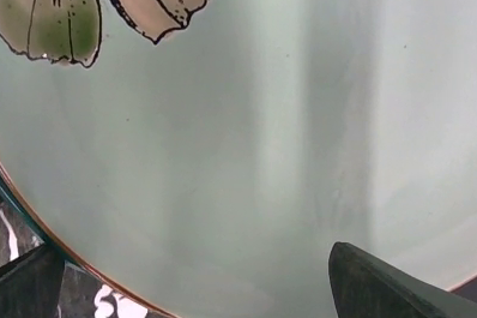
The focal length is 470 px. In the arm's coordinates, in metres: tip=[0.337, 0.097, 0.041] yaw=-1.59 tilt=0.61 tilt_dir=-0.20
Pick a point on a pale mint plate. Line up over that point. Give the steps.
Pale mint plate: pixel (345, 17)
Going straight down, the gripper lands at: (192, 247)
Error right in the picture ~ 0.050 m
Error up in the picture ~ 0.072 m
Picture right, in the arm's axes = (cos(yaw), sin(yaw)) = (cos(-1.59), sin(-1.59)) = (-0.019, -1.000)
Picture up, in the arm's axes = (-sin(yaw), cos(yaw)) = (1.000, -0.019)
Move = error right * picture right + error up * picture up = 0.050 * (-0.019, -1.000) + 0.072 * (1.000, -0.019) = (0.071, -0.051) m
Target = tip + move = (0.337, 0.097) + (0.071, -0.051) = (0.408, 0.046) m
Distance to move = sqrt(0.071**2 + (-0.051)**2) = 0.087 m
Lined up before the move (within 0.02 m)? 0.087 >= 0.02, so no
